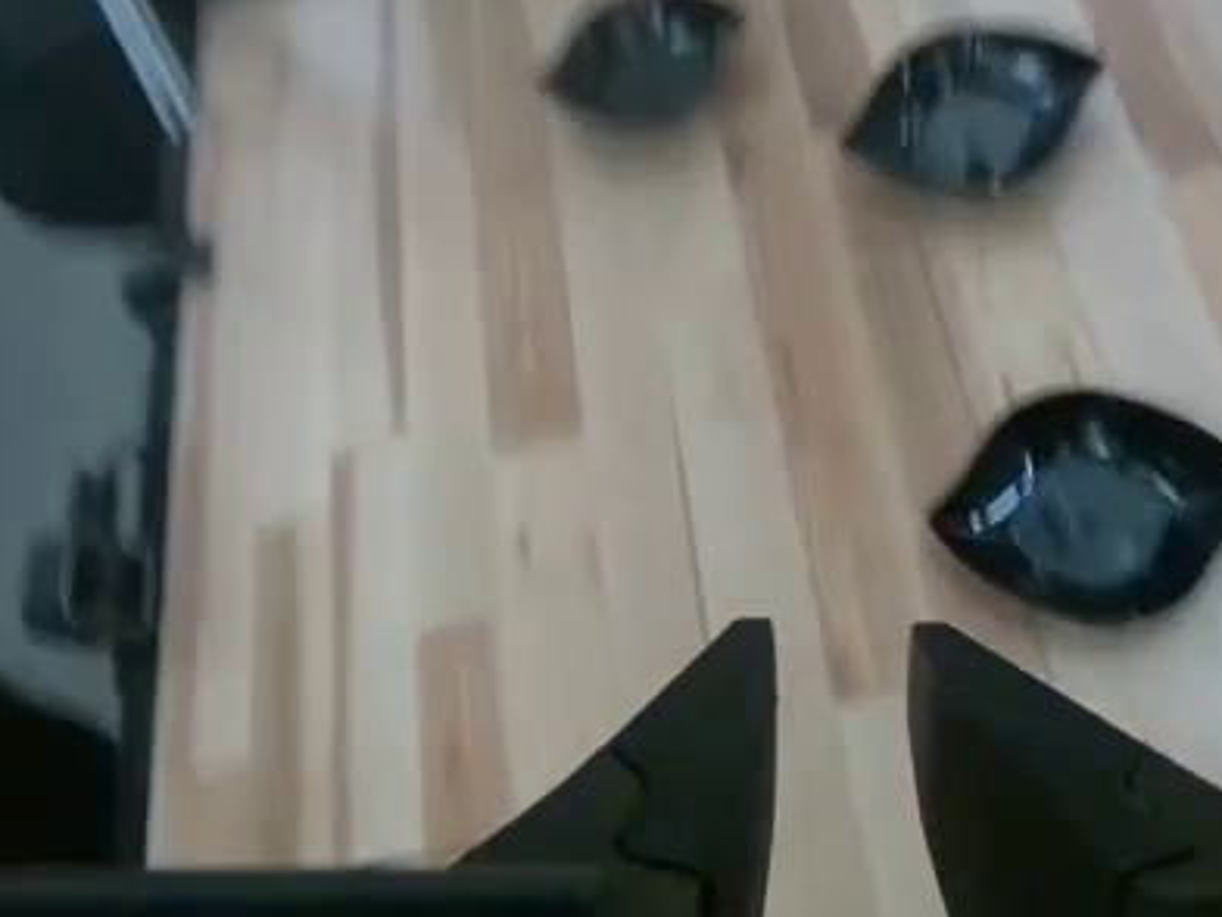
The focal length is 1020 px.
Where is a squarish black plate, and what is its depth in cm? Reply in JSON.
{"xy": [637, 67], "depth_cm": 48.7}
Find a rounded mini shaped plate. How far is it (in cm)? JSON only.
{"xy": [1089, 516], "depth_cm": 35.2}
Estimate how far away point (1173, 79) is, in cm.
42.4
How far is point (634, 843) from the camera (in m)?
0.061
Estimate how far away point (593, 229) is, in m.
0.487
